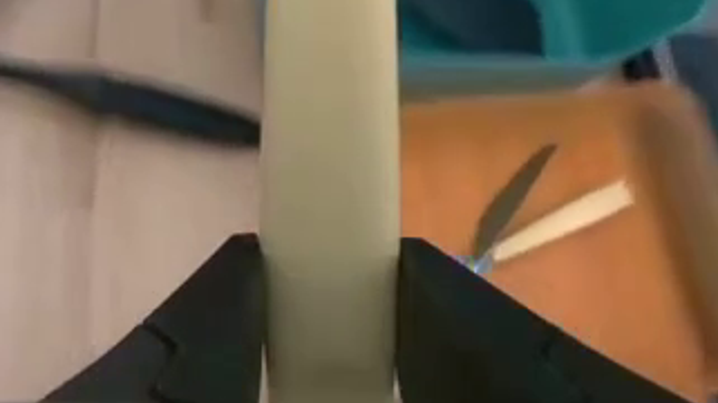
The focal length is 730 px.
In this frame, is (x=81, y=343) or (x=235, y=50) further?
(x=235, y=50)

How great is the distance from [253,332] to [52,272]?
0.372 m

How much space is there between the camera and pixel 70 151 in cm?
44.0

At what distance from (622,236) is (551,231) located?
2.12 inches

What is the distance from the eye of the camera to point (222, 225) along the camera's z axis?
0.449 metres

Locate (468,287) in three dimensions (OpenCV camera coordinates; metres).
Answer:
(0.013, 0.010, 0.089)

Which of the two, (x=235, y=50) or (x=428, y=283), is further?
(x=235, y=50)

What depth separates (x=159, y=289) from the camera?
426 mm

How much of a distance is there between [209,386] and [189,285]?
0.92 inches

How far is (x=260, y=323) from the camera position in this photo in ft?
0.289

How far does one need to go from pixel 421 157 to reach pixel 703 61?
1.437 feet

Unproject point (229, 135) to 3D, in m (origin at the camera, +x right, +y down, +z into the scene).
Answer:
(-0.083, -0.042, 0.453)

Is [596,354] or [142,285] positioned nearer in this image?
[596,354]

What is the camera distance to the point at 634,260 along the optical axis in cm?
51.0

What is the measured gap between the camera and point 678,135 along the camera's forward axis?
1.630ft

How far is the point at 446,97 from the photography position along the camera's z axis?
474 mm

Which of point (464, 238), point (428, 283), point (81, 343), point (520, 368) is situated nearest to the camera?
point (520, 368)

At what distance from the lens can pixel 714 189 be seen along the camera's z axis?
480mm

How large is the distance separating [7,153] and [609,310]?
1.299 feet

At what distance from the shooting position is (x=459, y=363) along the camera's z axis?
79 mm

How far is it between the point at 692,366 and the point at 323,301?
455 mm

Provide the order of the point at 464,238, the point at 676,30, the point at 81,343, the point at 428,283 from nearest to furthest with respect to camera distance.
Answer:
1. the point at 428,283
2. the point at 81,343
3. the point at 676,30
4. the point at 464,238

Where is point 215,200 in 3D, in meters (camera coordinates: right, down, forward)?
(-0.092, -0.001, 0.453)
